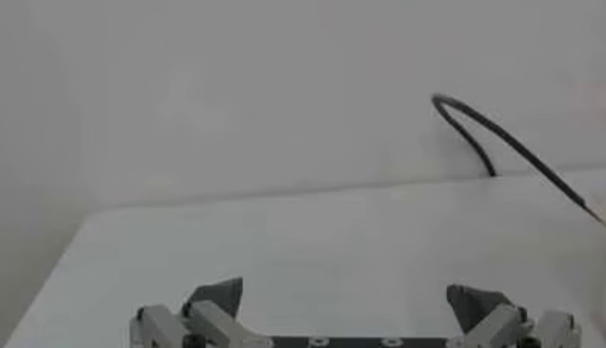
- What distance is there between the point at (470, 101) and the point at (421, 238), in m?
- 0.171 m
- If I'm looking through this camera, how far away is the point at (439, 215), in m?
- 0.517 m
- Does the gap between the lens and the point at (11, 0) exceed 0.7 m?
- no
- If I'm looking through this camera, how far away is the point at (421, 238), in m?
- 0.480 m
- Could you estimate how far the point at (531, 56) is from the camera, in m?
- 0.532 m
